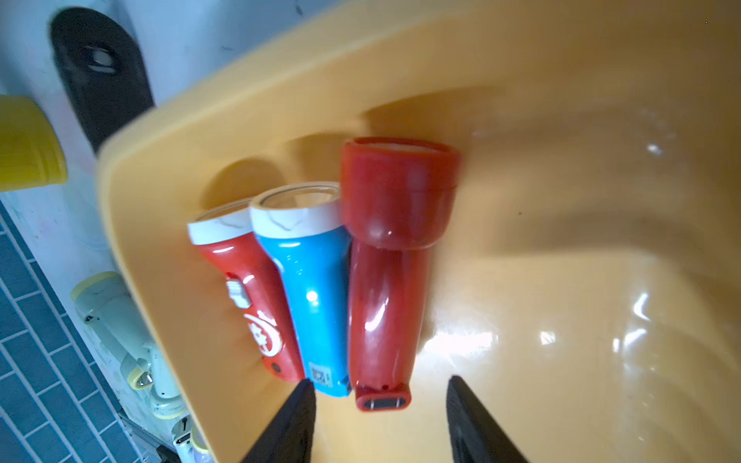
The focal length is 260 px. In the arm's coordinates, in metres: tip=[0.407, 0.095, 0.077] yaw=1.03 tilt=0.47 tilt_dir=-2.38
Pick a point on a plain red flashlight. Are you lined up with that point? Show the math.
Plain red flashlight: pixel (384, 280)
Where the gripper would land: (401, 341)
Gap right in the picture ≈ -0.008 m
Gap up in the picture ≈ 0.028 m
Picture right, in the arm's axes = (cos(yaw), sin(yaw)) = (cos(1.03), sin(1.03)) = (0.515, 0.857)
Picture up, in the arm's axes = (-sin(yaw), cos(yaw)) = (-0.857, 0.515)
Move = gap right × picture right + gap up × picture up = -0.008 × (0.515, 0.857) + 0.028 × (-0.857, 0.515) = (-0.028, 0.008) m
New position = tip + move = (0.407, 0.095) + (-0.028, 0.008) = (0.379, 0.103) m
Distance to move = √((-0.028)² + 0.008²) = 0.029 m
Lined up (within 0.02 m)? 0.029 ≥ 0.02, so no
